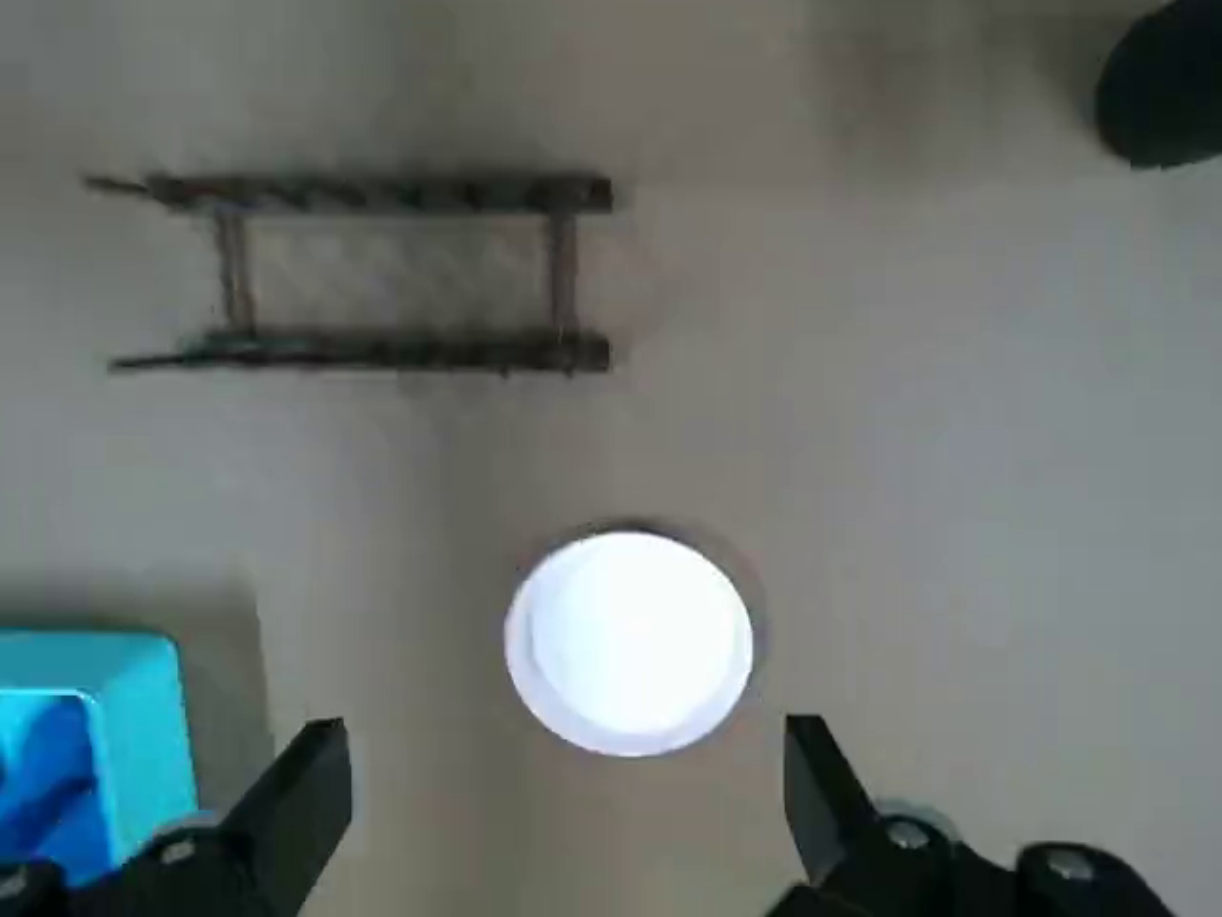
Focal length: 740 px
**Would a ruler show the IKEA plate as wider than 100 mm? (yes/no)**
Yes.

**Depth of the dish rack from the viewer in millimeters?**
525 mm.

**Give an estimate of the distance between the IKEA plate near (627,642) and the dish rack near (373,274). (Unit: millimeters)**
334 mm.

